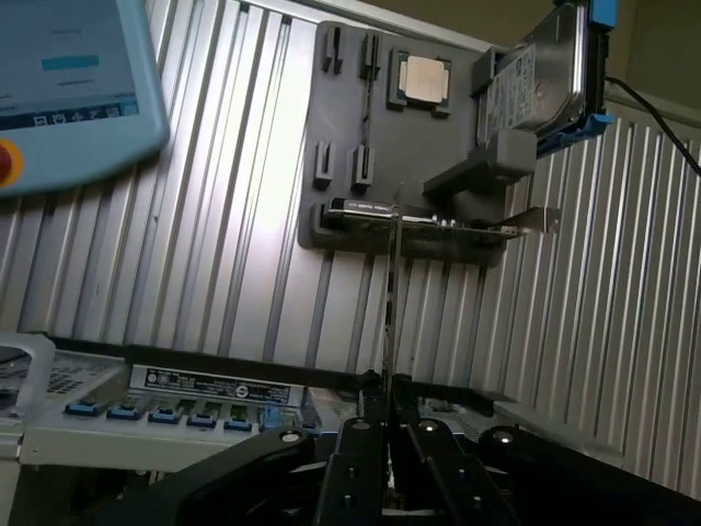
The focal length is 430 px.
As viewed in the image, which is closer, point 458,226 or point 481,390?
point 458,226

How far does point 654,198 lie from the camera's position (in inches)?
19.33

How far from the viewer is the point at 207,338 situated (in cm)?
37.6

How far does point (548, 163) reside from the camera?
459 millimetres

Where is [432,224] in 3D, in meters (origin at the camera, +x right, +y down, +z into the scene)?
(0.065, -0.035, 0.340)

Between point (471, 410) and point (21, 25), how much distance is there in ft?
1.58

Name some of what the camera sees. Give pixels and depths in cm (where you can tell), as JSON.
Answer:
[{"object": "ram", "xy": [392, 295]}, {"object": "grey parts holder", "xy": [338, 122], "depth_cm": 39.8}]

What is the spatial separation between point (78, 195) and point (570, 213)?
18.80 inches

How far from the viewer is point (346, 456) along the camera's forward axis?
0.09m

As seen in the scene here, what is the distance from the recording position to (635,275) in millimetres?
478

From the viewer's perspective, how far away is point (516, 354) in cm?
43.9

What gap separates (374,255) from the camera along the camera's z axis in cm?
41.6

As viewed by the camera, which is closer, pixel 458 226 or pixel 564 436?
pixel 564 436

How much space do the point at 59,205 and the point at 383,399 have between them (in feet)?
1.14

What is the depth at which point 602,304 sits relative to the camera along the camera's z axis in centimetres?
46.6

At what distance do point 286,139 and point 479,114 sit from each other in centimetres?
18.9

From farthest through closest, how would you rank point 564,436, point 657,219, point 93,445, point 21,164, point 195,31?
point 657,219, point 195,31, point 21,164, point 564,436, point 93,445

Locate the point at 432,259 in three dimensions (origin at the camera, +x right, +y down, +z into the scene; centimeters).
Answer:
(8.0, -0.9, 42.0)
